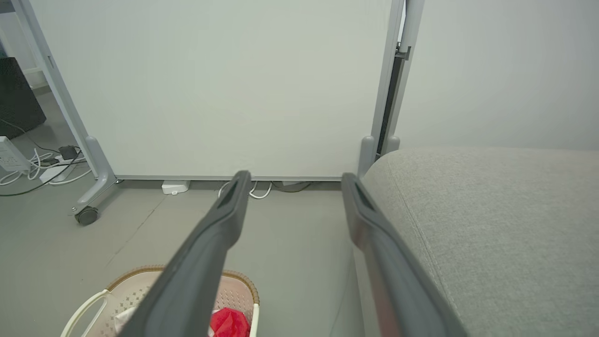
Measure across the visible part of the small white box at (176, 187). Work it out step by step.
True span ≈ 9.6 cm
Edges: (162, 187), (188, 188)
Span in pixels = √((188 - 162)² + (188 - 187)²) = 26 px
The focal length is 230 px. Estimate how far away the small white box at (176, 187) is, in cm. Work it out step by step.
Depth = focal length · true span / span in pixels = 230 · 9.6 / 26 = 84.9 cm
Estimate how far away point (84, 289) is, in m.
0.55
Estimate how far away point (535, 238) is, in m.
0.22
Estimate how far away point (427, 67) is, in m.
0.60
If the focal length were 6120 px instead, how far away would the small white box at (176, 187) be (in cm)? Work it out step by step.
Depth = focal length · true span / span in pixels = 6120 · 9.6 / 26 = 2259.7 cm
